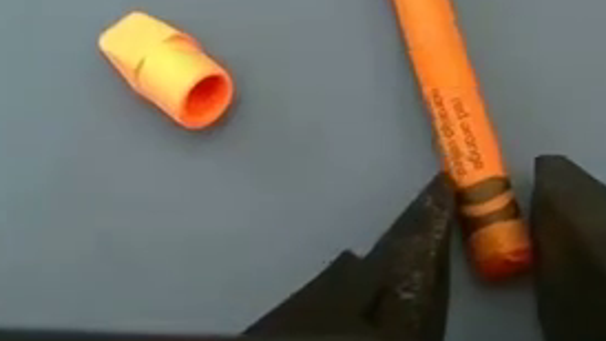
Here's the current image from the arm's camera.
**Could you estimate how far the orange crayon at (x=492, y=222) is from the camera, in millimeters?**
about 105 mm

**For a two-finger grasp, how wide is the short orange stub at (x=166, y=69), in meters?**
about 0.012 m

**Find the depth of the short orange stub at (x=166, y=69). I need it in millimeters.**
about 108 mm

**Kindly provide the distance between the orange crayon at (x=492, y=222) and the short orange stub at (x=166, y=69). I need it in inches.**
about 2.1 in

